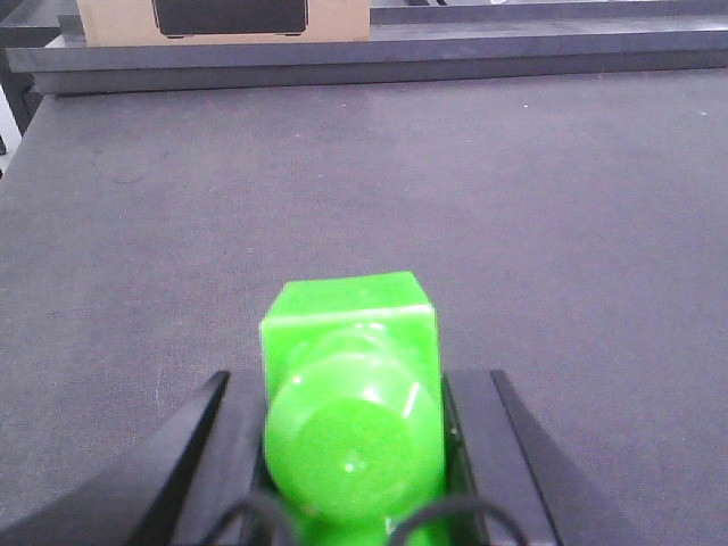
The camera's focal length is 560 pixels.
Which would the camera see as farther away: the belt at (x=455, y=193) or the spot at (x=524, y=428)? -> The belt at (x=455, y=193)
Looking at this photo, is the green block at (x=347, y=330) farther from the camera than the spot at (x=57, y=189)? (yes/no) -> No
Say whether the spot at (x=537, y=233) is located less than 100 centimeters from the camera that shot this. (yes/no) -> Yes
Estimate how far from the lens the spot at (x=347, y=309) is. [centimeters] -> Roughly 10.7 centimeters
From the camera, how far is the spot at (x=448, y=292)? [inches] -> Roughly 24.6 inches
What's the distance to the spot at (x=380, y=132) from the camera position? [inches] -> Roughly 35.3 inches
